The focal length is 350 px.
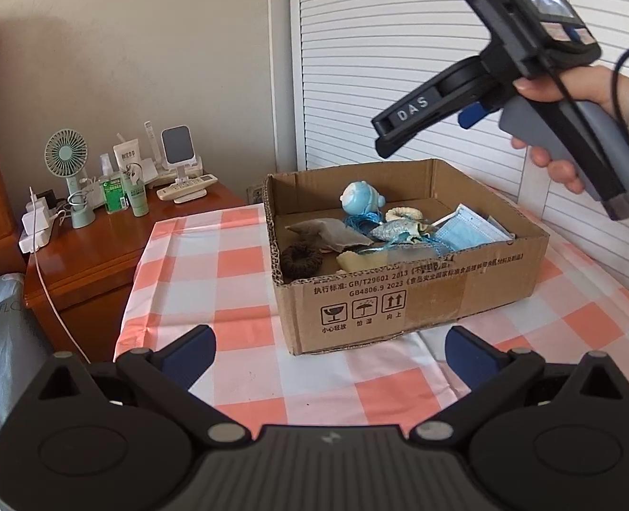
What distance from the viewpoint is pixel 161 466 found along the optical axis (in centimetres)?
4.9

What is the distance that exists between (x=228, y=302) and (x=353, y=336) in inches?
5.45

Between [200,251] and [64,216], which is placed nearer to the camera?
[200,251]

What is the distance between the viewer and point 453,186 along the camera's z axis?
0.45 metres

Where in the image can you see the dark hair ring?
[300,259]

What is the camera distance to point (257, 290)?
1.209ft

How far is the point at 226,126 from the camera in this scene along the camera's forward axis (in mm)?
973

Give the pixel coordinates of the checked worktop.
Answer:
(571, 320)

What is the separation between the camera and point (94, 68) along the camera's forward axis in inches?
26.44

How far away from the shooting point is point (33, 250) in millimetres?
558

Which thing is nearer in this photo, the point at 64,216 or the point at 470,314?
the point at 470,314

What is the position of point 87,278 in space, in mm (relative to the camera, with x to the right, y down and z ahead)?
(-387, 41, 511)

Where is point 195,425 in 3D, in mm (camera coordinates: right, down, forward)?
(-24, 34, 63)

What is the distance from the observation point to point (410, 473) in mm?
49

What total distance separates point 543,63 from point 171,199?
0.71 metres

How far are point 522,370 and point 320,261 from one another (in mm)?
282

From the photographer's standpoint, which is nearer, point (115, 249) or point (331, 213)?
point (331, 213)

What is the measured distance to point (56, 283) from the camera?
0.48 metres

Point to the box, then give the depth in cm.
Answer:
(406, 300), 27.4 cm

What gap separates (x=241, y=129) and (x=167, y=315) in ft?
2.64

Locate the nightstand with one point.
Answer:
[112,253]
